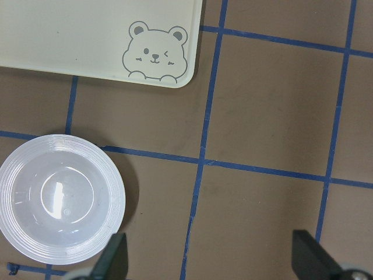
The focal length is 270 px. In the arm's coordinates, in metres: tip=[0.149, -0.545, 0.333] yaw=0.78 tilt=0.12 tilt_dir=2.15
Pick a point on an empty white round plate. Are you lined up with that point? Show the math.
Empty white round plate: pixel (11, 199)
Where the gripper would land: (190, 177)
Gap right in the image ≈ -0.311 m
Gap up in the image ≈ -0.030 m
Image right, in the arm's axes = (cos(yaw), sin(yaw)) = (cos(0.78), sin(0.78)) = (0.711, 0.703)
Image up, in the arm's axes = (-sin(yaw), cos(yaw)) = (-0.703, 0.711)
Move = gap right × image right + gap up × image up = -0.311 × (0.711, 0.703) + (-0.030) × (-0.703, 0.711) = (-0.200, -0.240) m
New position = tip + move = (0.149, -0.545) + (-0.200, -0.240) = (-0.051, -0.785) m
Distance to move = √((-0.200)² + (-0.240)²) = 0.312 m
Lined up (within 0.02 m)? 0.312 ≥ 0.02, so no
